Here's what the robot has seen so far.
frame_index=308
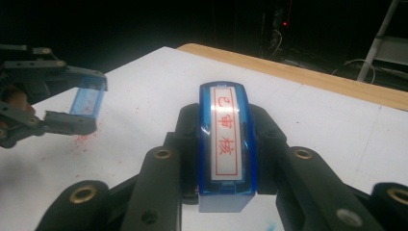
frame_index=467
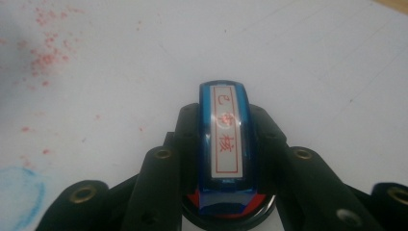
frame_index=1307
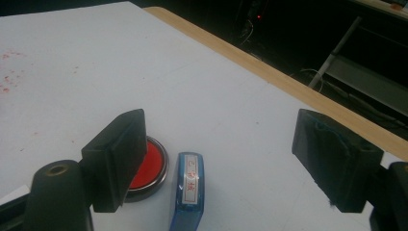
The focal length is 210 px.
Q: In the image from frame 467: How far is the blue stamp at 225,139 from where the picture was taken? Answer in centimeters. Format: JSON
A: {"result_cm": 8.6}
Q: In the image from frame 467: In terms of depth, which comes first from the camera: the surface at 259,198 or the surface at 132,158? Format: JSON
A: {"result": "surface at 259,198"}
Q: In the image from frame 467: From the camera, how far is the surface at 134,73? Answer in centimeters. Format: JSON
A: {"result_cm": 18.6}
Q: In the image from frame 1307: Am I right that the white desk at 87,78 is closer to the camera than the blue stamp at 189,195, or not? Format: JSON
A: {"result": false}
